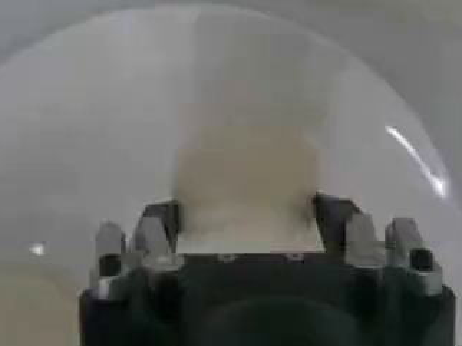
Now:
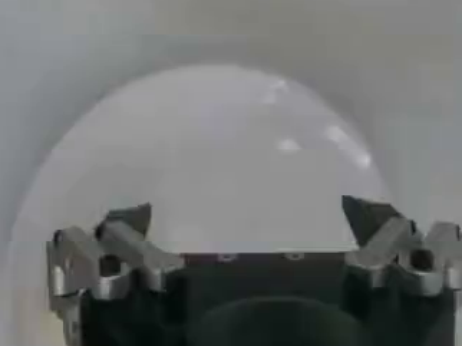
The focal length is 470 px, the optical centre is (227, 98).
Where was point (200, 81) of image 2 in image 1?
[182, 27]
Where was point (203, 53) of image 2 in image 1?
out of view
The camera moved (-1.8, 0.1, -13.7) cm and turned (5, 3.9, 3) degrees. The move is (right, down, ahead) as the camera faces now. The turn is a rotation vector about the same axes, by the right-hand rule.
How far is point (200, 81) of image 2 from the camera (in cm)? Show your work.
In image 1: (182, 27)
Lens distortion: small
With the camera's turn undone = (182, 27) rotated by (-5, -3.9, -3) degrees = (147, 71)
Parallax in x = 147 - 200 = -53 px
Pixels from centre = 147 - 227 = -80 px
Depth = (focal length × move right - pixels from centre × move ahead) / parallax = (470 × (-1.8) - (-80) × (-13.7)) / (-53) = (-846 - 1096) / (-53) = -1942 / (-53) = 36.6 cm
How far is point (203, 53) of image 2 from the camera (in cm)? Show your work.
In image 1: out of view, so can't triangulate
Estimated depth ≈ 39.7 cm
